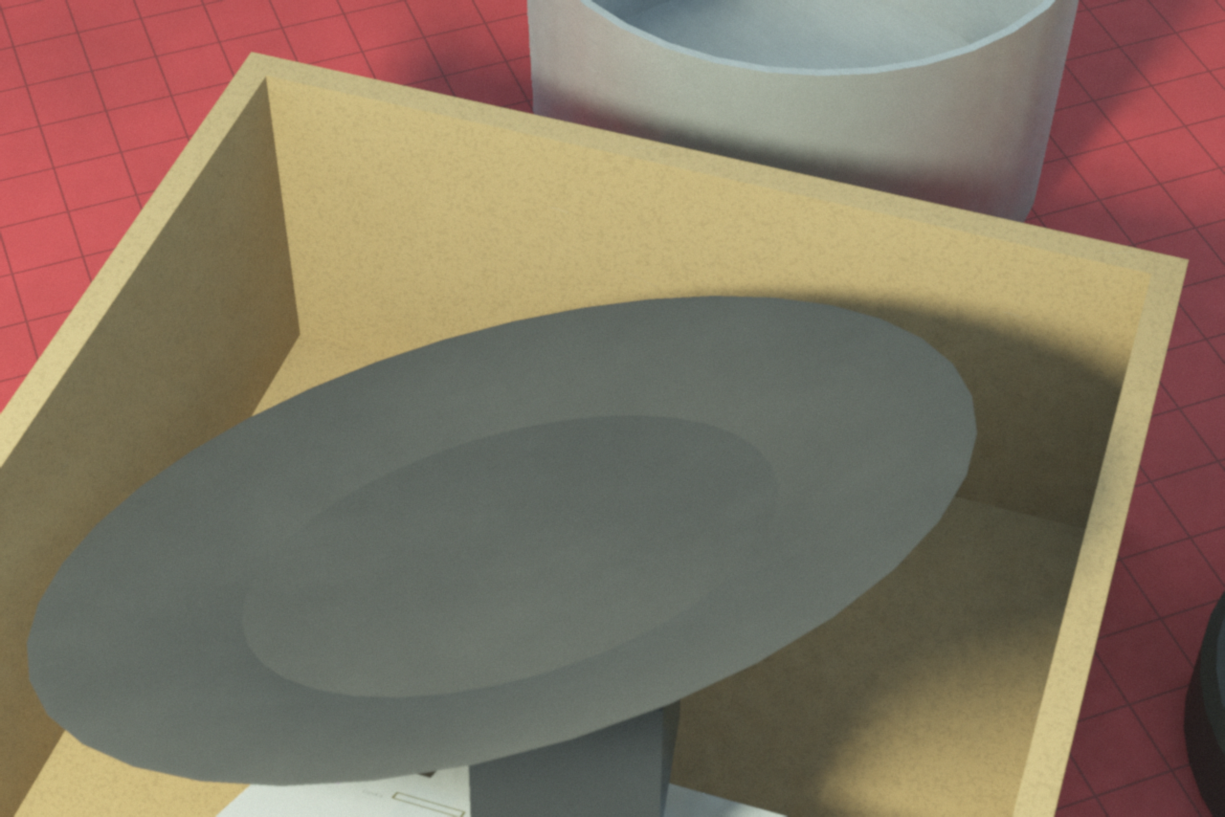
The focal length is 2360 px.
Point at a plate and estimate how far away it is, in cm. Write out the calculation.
Location: (501, 540)
Opposite edges: (28, 665), (974, 416)
Span in the image = √((974 − 28)² + (665 − 416)²) = 978 px
Physical span ≈ 24.4 cm
Depth = focal length × physical span / span in the image = 2360 × 24.4 / 978 = 58.9 cm
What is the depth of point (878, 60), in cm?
93.7
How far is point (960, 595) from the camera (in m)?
0.756
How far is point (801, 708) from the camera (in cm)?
72.6
